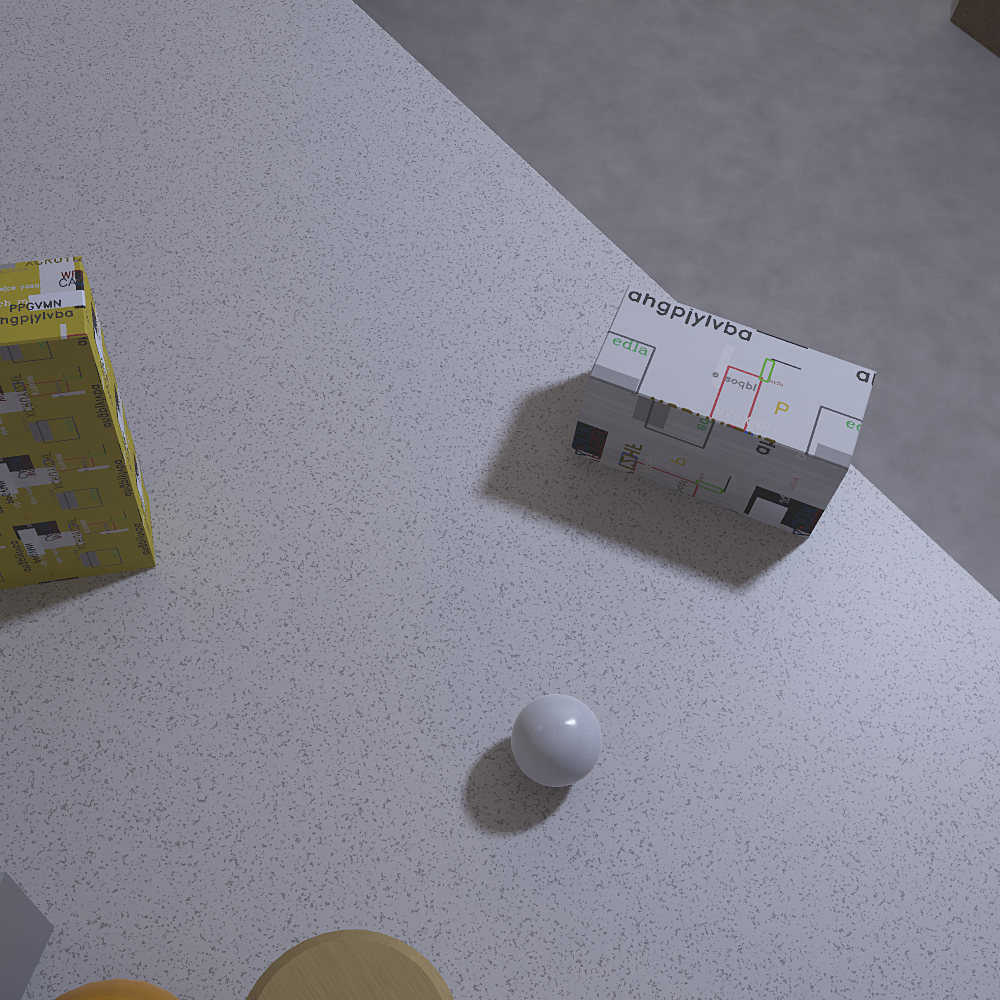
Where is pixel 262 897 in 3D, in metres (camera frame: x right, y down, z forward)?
(-0.099, 0.166, 0.549)

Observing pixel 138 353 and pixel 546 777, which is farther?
pixel 138 353

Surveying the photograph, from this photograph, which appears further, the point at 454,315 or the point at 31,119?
the point at 31,119

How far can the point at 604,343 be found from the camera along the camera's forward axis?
630 millimetres

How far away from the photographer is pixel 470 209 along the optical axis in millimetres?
756

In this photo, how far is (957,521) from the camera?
5.830 feet

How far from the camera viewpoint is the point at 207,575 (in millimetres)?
623

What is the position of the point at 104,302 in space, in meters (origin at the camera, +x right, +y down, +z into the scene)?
(-0.210, -0.105, 0.699)

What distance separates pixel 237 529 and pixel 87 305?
0.578 feet

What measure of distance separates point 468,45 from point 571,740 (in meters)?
1.832

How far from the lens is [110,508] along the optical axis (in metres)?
0.570

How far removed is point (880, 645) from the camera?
2.081 feet

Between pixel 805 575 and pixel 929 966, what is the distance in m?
0.188

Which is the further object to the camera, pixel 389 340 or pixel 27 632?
pixel 389 340

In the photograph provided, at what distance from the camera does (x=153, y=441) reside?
0.658 metres

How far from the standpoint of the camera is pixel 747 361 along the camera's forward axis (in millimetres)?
631

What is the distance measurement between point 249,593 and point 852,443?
0.290 meters

